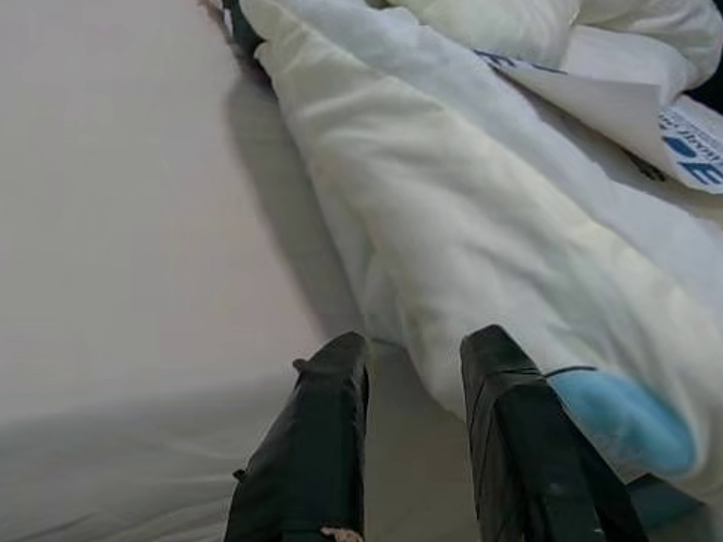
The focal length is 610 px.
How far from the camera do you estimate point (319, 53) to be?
284 millimetres

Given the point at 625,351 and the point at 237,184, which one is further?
the point at 237,184

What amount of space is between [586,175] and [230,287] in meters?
0.172

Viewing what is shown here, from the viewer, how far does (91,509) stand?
25.1cm

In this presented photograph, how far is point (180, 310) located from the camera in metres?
0.286

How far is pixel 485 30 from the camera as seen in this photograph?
17.50 inches

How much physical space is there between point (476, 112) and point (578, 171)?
44mm

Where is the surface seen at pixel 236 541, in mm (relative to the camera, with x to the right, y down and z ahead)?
(-14, 29, 66)

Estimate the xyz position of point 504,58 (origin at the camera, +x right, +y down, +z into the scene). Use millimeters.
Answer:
(103, -153, 443)

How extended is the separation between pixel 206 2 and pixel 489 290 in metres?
0.551

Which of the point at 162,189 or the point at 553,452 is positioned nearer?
the point at 553,452

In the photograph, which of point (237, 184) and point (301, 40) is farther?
point (237, 184)

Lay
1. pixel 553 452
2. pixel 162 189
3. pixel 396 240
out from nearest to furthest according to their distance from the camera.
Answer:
pixel 553 452
pixel 396 240
pixel 162 189

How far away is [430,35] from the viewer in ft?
0.822

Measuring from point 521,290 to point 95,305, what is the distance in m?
0.188

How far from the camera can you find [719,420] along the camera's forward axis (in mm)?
202

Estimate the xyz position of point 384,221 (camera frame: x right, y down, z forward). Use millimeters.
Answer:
(9, -19, 239)

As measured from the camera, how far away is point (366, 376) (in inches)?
3.62

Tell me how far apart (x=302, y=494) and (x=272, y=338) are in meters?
0.224

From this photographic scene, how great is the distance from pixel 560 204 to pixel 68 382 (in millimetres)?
203

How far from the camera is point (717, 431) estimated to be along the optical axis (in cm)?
20.3

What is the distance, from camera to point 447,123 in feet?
0.771

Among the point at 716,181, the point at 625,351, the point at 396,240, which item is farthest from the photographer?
the point at 716,181
